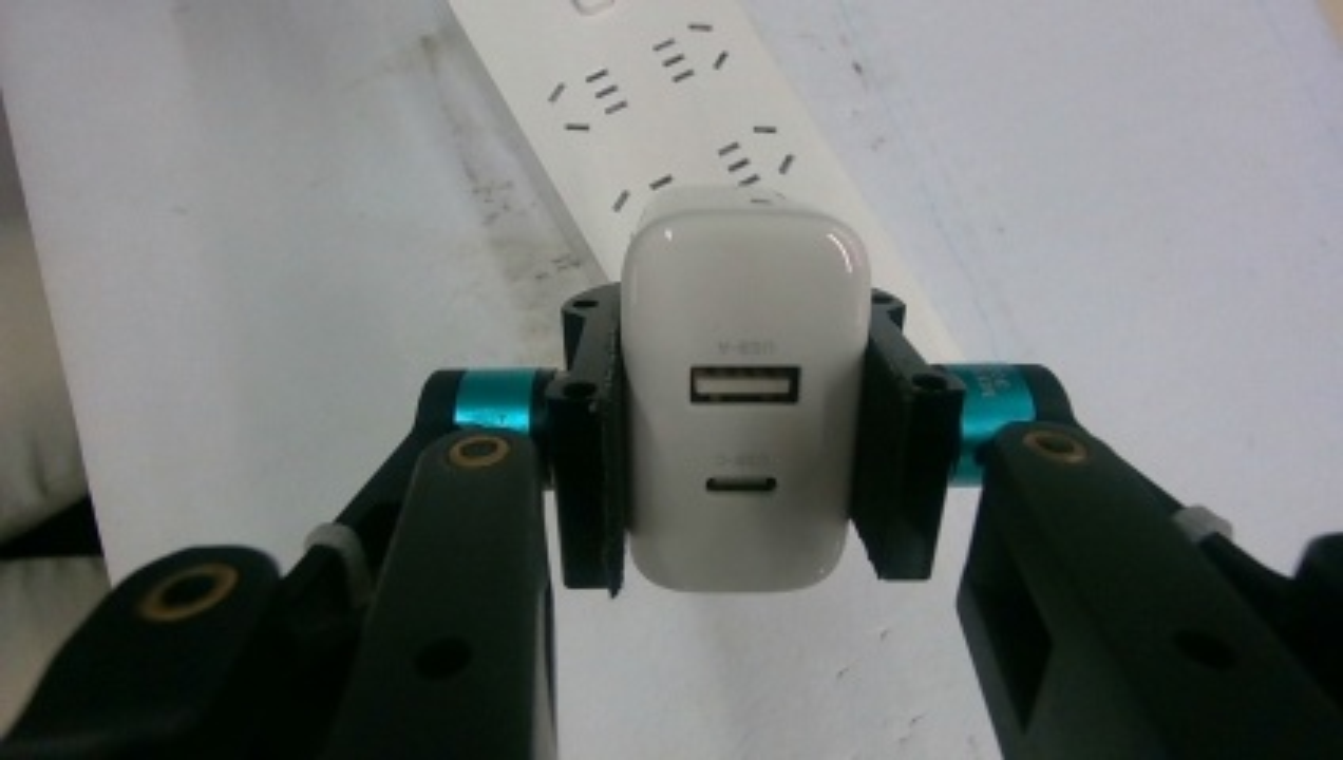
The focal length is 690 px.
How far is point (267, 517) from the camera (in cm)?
21.8
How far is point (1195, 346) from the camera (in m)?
0.260
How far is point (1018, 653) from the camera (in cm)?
6.8
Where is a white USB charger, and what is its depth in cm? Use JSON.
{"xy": [739, 413], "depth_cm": 9.3}
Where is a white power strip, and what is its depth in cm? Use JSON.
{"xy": [682, 109], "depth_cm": 22.4}
